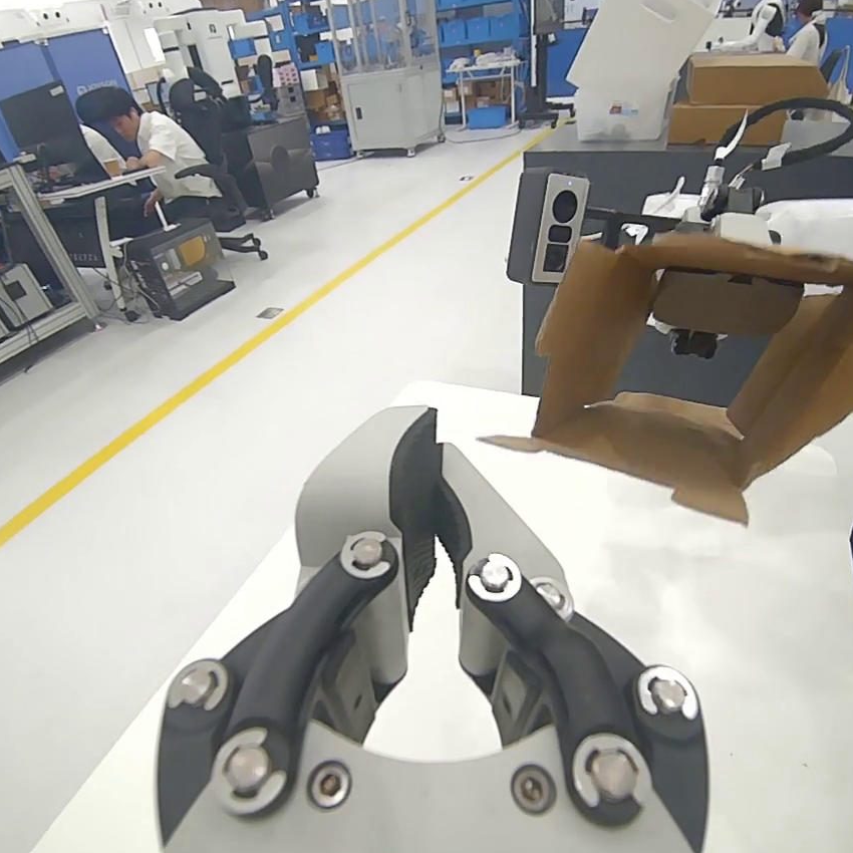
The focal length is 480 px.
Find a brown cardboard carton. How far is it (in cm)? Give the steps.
Position in the image: (721, 79)
Endpoints: (685, 78), (824, 80)
Span in pixels = sqrt((824 - 685)^2 + (80 - 78)^2) = 139 px
Physical span ≈ 23.9 cm
Depth = focal length * physical span / span in pixels = 480 * 23.9 / 139 = 82.5 cm
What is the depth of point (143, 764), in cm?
40.2
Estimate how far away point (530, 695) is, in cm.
7.7
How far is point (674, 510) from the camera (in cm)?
53.9
